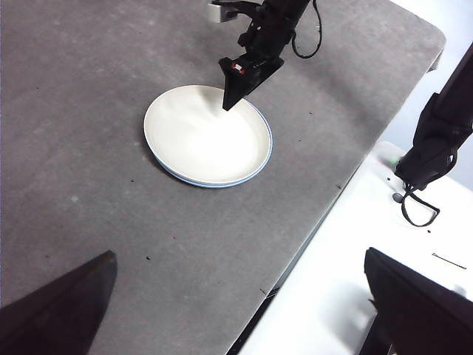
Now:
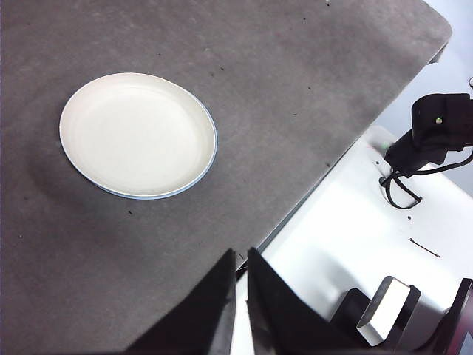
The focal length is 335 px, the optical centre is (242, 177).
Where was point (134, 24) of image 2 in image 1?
[137, 76]
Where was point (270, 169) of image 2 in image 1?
[282, 198]
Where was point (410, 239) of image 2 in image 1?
[433, 253]
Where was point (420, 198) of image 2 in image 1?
[438, 209]
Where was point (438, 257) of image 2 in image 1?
[465, 268]
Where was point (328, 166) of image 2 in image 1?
[339, 188]
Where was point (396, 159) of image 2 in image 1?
[407, 172]
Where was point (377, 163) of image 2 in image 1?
[388, 179]
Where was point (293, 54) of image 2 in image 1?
[290, 83]
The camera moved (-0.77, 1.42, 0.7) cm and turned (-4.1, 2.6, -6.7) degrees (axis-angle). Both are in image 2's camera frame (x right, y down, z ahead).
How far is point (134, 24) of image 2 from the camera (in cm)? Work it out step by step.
Match in image 1: (137, 76)
Lens distortion: small
Without the rotation = (137, 76) rotated by (4.1, -2.6, 6.7) degrees = (132, 34)
Parallax in y = 34 - 24 = 10 px
Pixels from centre = 34 - 177 = -143 px
Depth = (focal length * move down - pixels from centre * move ahead) / parallax = (335 * 1.42 - (-143) * 0.7) / 10 = (475.7 - (-100.1)) / 10 = 575.8 / 10 = 57.6 cm
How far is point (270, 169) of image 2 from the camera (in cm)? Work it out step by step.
Match in image 1: (282, 198)
Lens distortion: small
Without the rotation = (282, 198) rotated by (4.1, -2.6, 6.7) degrees = (265, 178)
Parallax in y = 178 - 169 = 9 px, too small to triangulate
Depth ~ 52.4 cm
